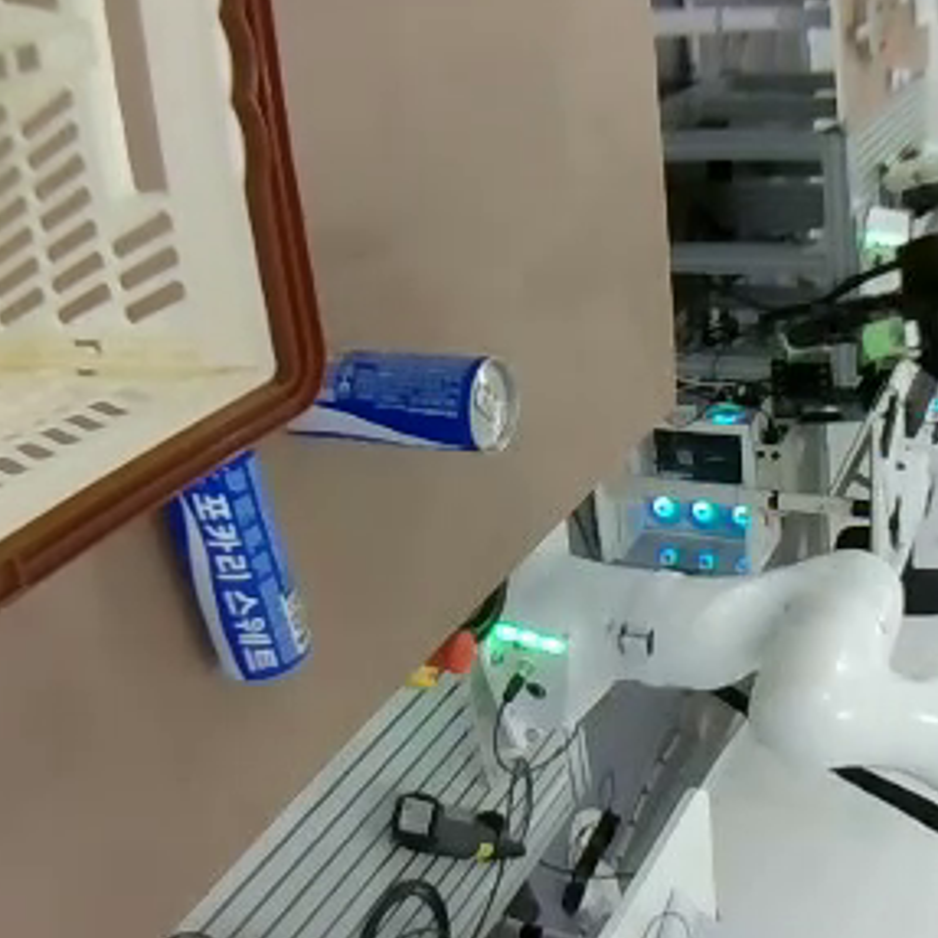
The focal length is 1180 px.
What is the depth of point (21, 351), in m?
0.412
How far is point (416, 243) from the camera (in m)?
0.755
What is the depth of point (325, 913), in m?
1.025
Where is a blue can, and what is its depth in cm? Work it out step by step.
Pixel: (397, 400)
Endpoints: (403, 442), (408, 354)
Apparent size = √((408 - 403)² + (442 - 354)²) = 88 px
True size ≈ 4.8 cm
Depth = focal length × true size / apparent size = 1180 × 4.8 / 88 = 64.4 cm
